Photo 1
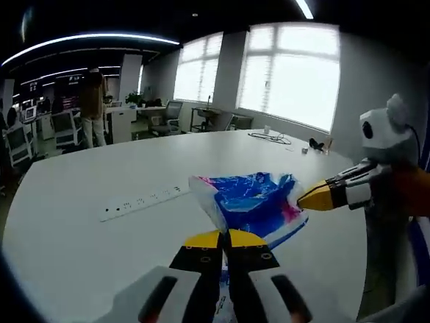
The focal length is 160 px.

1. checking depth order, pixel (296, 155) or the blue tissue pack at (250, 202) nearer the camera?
blue tissue pack at (250, 202)
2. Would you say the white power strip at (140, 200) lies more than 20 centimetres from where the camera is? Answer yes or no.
Yes.
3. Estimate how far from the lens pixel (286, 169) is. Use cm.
73
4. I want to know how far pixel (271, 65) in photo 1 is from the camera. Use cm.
211
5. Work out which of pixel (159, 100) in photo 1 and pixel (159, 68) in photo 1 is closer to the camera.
pixel (159, 100) in photo 1
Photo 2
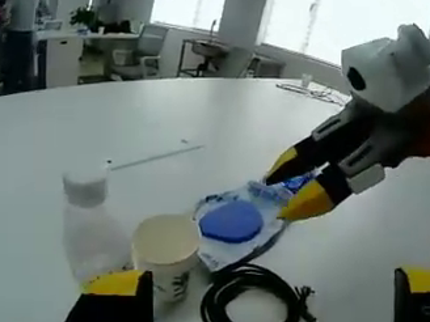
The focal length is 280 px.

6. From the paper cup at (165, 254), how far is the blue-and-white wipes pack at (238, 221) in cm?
18
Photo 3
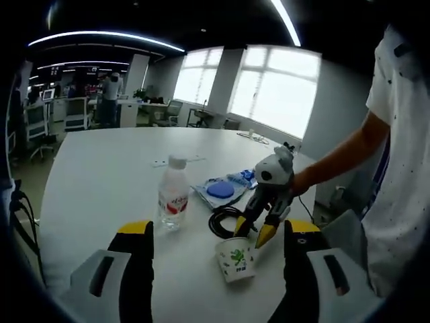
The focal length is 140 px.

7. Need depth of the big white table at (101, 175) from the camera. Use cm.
35
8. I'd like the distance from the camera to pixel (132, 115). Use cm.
263
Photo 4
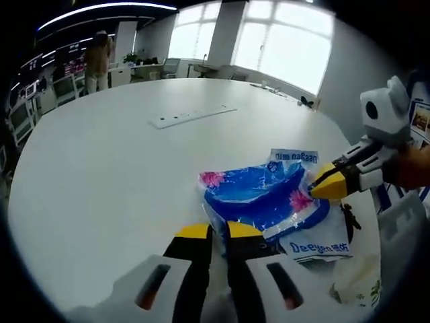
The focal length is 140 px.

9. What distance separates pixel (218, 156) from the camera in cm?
24
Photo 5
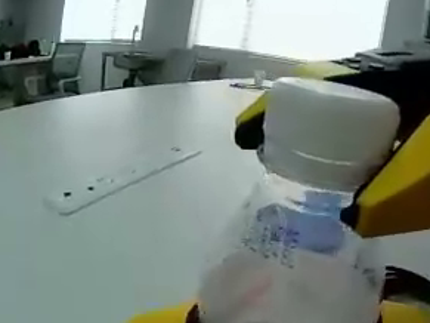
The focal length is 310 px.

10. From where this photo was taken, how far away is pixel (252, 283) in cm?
7
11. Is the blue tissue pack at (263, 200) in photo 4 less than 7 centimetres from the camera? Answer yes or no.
No.
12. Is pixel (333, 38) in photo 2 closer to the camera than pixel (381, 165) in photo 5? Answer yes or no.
No.
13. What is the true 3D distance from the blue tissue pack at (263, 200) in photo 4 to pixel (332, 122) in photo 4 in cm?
162
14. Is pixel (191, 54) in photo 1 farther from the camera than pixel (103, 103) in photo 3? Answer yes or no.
Yes.
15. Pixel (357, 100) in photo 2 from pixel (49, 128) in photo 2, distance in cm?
67
